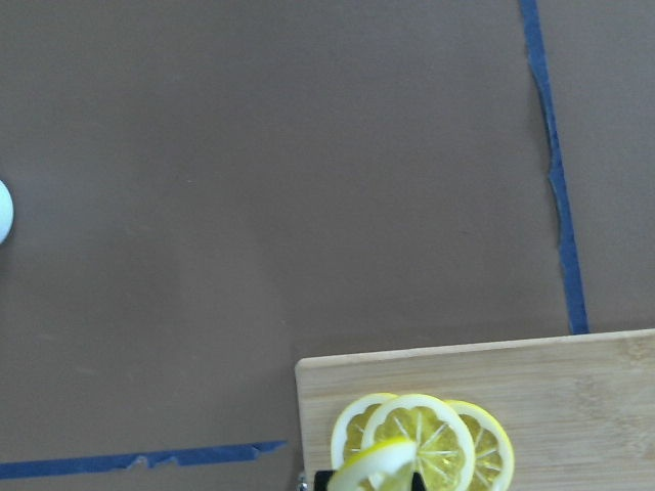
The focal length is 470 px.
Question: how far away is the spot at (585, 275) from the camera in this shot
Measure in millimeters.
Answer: The distance between the lens and the spot at (585, 275) is 284 mm.

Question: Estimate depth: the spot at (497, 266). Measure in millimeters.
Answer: The spot at (497, 266) is at a depth of 289 mm.

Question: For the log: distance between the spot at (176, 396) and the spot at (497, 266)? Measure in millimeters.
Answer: In the real scene, the spot at (176, 396) and the spot at (497, 266) are separated by 218 mm, point to point.

